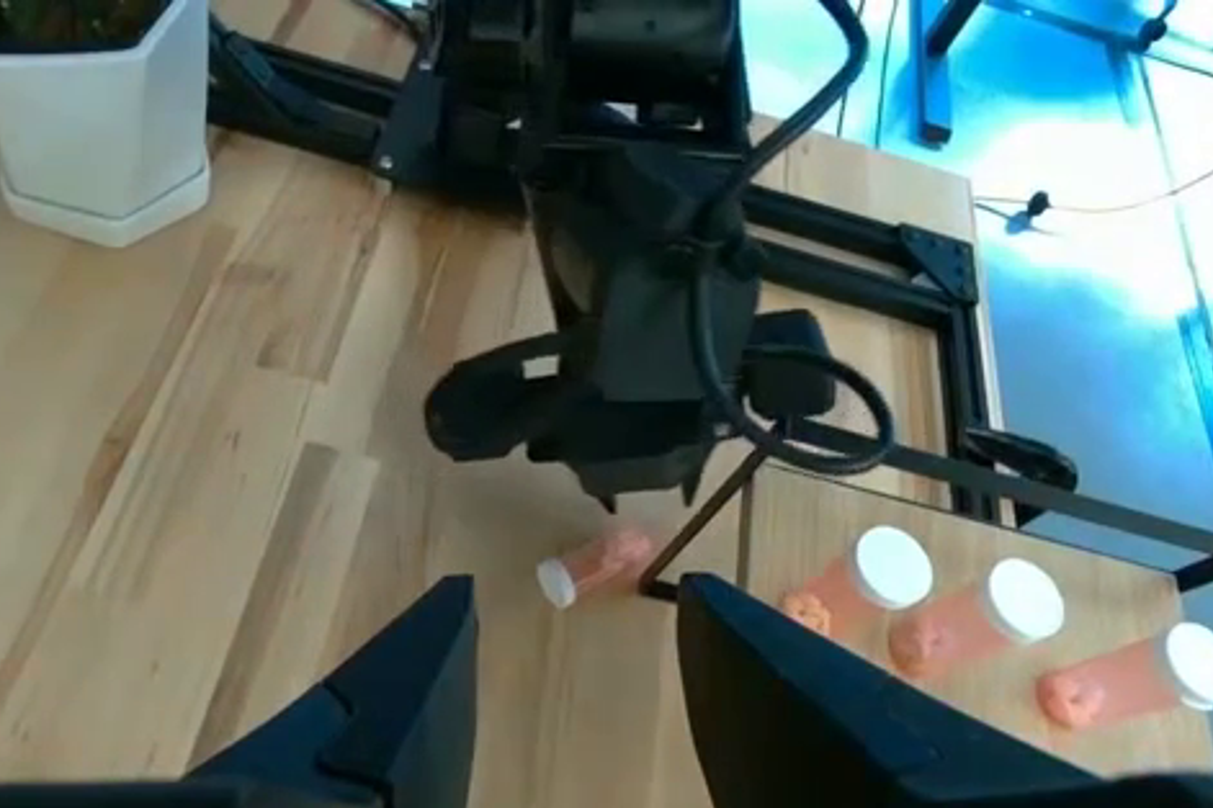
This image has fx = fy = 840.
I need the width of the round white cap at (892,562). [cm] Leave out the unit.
2.6
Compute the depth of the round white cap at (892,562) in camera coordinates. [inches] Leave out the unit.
10.5
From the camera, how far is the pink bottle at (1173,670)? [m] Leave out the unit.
0.273
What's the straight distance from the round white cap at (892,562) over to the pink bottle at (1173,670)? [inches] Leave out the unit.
4.1
